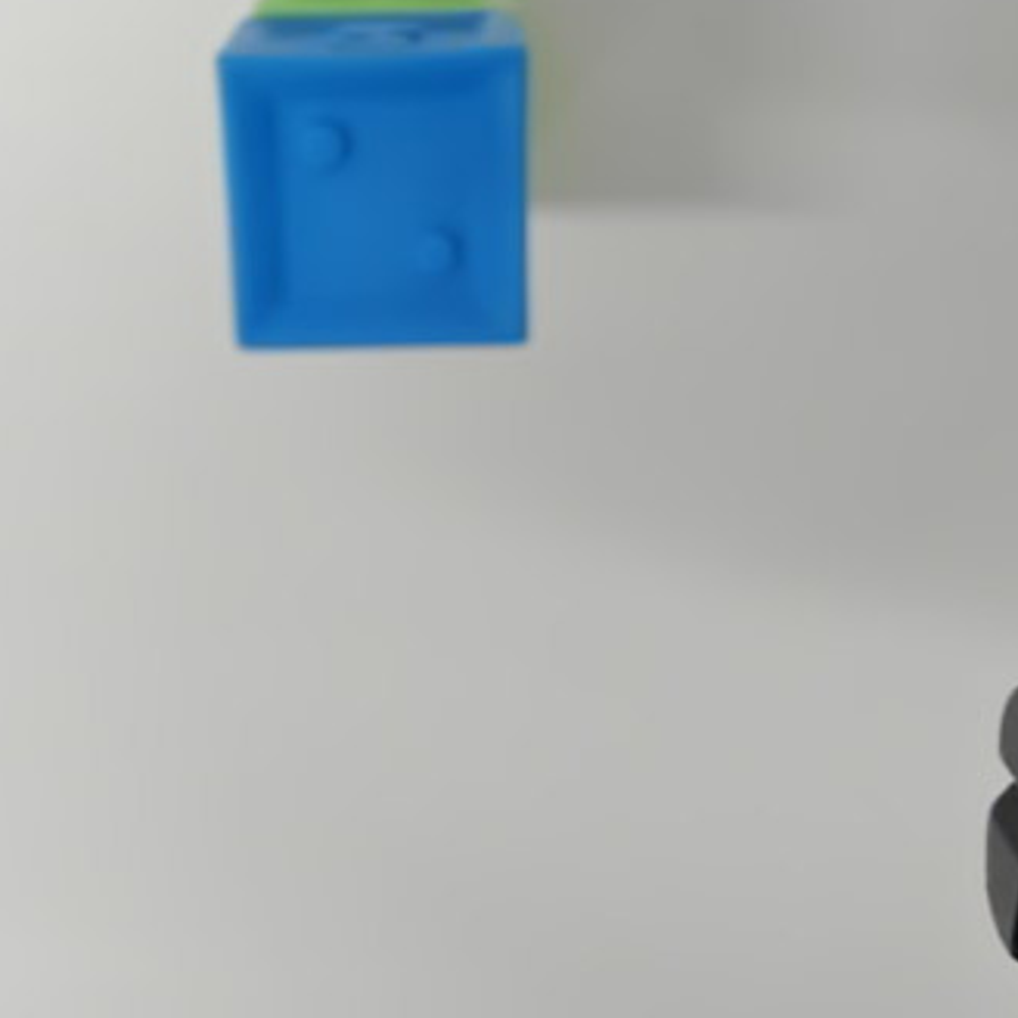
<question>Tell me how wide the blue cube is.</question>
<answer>Close to 5.1 cm.</answer>
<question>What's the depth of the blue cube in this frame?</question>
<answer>Roughly 27.1 cm from the viewpoint.</answer>
